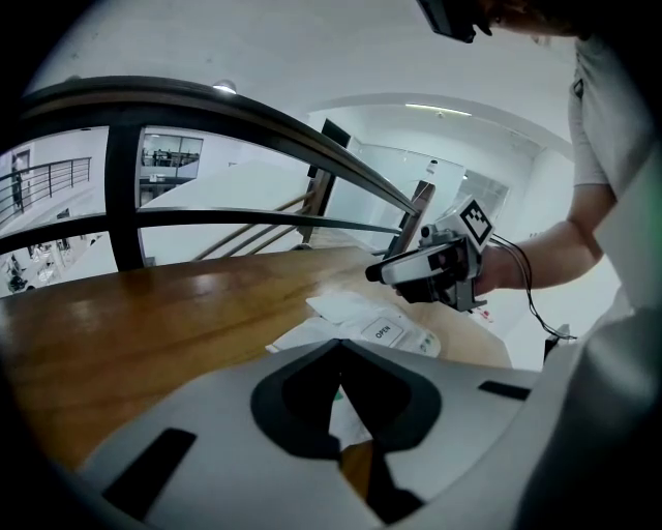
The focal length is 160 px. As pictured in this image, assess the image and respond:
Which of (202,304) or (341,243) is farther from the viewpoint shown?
(341,243)

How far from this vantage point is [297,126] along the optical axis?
27.2 centimetres

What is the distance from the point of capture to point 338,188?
12.500ft

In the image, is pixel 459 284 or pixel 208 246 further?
pixel 208 246

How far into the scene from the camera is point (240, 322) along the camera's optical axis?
0.516 feet

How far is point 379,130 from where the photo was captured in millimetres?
3067

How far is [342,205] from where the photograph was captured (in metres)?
3.85

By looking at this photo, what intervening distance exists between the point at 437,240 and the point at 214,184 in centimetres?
190.2

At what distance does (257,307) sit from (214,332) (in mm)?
61

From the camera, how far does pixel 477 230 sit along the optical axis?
6.33 inches

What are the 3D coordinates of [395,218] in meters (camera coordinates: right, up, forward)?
(1.391, 1.003, 3.284)

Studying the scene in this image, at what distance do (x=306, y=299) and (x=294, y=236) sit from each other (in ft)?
7.58

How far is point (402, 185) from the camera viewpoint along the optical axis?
305.1 cm

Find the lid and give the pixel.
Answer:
(385, 330)

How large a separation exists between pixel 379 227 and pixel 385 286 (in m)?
0.59

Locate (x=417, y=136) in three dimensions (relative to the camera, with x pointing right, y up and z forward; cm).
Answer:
(182.3, 277.9, 258.0)

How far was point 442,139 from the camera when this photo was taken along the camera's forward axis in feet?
7.51
